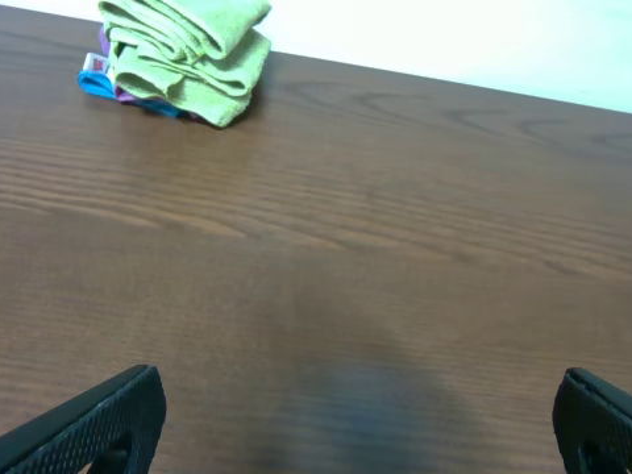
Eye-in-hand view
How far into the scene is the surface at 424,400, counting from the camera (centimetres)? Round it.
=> I'd say 24 centimetres.
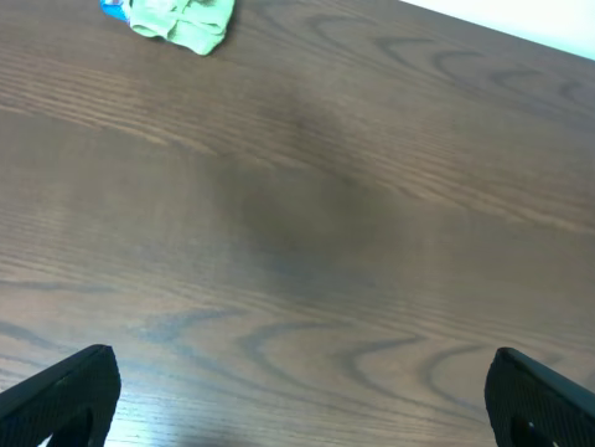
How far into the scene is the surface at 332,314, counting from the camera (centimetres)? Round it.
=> I'd say 47 centimetres.
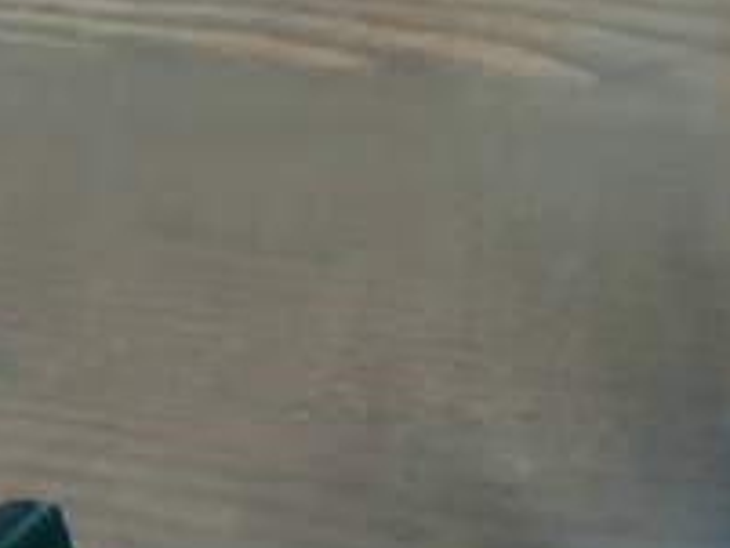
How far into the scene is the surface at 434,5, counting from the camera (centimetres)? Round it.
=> I'd say 34 centimetres.
